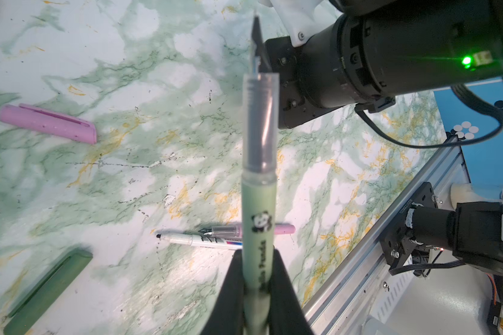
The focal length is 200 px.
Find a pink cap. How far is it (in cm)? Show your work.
Position in the image: (29, 117)
Edge pixels: (46, 133), (51, 111)
Apparent size = √((51 − 46)² + (133 − 111)²) = 23 px
Real size ≈ 1.8 cm
Depth = focal length × real size ÷ apparent size = 200 × 1.8 ÷ 23 = 15.7 cm
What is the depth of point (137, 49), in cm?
19.8
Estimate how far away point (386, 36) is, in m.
0.102
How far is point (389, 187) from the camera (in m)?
0.377
